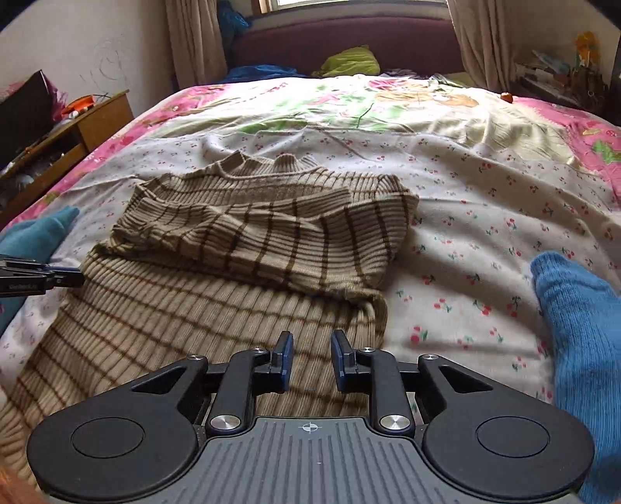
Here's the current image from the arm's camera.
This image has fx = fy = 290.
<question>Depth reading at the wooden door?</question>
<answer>Not visible.</answer>
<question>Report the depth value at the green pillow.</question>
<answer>146.6 centimetres.</answer>
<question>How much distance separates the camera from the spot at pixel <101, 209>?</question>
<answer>40.0 centimetres.</answer>
